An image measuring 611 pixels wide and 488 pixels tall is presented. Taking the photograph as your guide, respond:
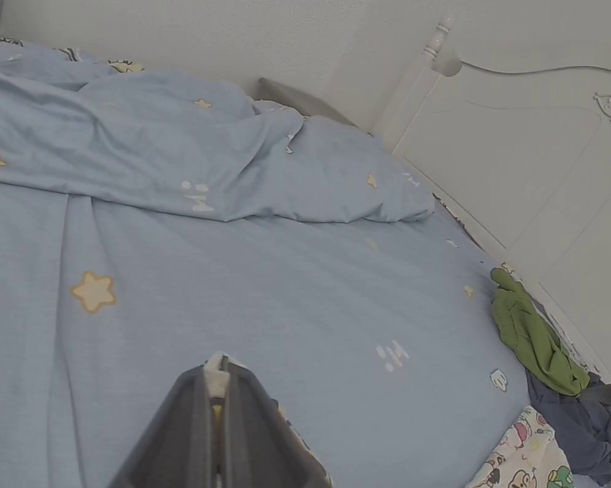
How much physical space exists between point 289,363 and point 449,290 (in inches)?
15.85

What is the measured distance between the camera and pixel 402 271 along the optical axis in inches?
20.74

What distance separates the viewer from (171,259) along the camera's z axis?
279 mm

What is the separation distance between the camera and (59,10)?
729 mm

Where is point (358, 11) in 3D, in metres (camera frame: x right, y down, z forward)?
(0.326, -1.118, 1.359)

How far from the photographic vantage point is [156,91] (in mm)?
434

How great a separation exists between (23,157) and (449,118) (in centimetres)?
119.2

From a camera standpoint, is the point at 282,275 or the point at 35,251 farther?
the point at 282,275

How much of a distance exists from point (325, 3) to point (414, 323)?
1454 millimetres

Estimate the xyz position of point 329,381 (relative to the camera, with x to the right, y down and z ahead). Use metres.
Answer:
(0.025, 0.121, 0.281)

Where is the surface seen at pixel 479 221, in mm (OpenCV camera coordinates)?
(562, -59, 1007)

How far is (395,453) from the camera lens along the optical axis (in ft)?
0.850

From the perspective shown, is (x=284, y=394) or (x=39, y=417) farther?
(x=284, y=394)

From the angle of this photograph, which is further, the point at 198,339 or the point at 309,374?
the point at 309,374

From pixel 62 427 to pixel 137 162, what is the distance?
273mm

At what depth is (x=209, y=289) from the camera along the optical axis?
0.282m

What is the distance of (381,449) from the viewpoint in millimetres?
255

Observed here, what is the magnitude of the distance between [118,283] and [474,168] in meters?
1.084

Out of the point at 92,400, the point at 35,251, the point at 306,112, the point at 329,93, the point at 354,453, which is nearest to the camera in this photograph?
the point at 92,400

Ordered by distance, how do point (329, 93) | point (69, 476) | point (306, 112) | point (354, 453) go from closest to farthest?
point (69, 476), point (354, 453), point (306, 112), point (329, 93)

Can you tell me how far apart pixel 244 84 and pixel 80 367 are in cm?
144.8

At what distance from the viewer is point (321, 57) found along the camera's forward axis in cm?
145.6

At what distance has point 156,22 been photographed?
95.9 cm
